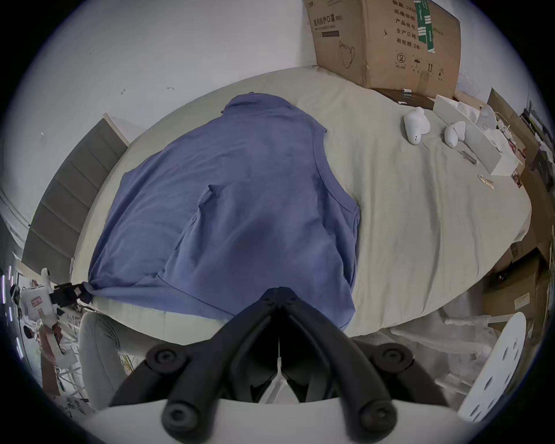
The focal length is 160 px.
Checking: how far is the spot at (269, 196) from the spot at (240, 243) in cm?
7.1 cm
Checking: how far is the spot at (309, 112) from the spot at (318, 107) in cm?
3.4 cm
Checking: how far is the spot at (188, 256) from the spot at (273, 187) in cm?
14.9 cm
Range to the spot at (318, 107) in cm?
32.2 cm
Camera-to-spot at (309, 112) range in cm?
31.5 cm
